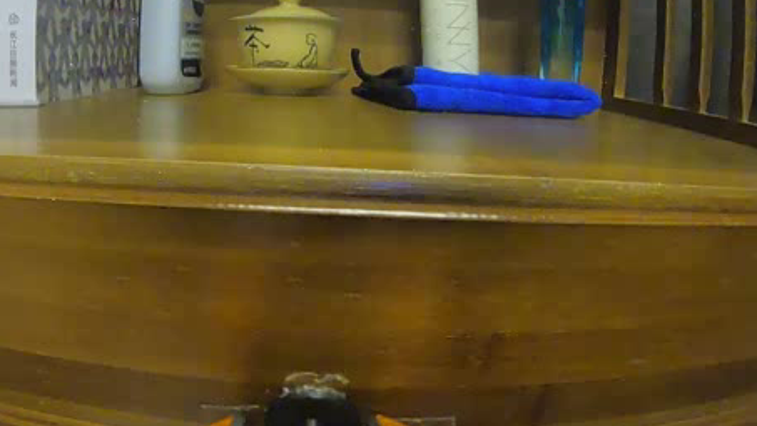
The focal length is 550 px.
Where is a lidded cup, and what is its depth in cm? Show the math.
Position in the image: (284, 32)
Edge pixels: (238, 41), (335, 41)
Size in the image = 335 − 238 = 97 px
True size ≈ 6.5 cm
Depth = focal length × true size / size in the image = 550 × 6.5 / 97 = 36.9 cm
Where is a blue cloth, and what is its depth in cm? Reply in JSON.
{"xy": [482, 89], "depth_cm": 30.6}
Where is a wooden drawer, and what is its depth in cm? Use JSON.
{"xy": [24, 333], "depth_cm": 14.7}
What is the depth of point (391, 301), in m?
0.143
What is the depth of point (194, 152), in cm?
15.3
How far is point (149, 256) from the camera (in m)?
0.140
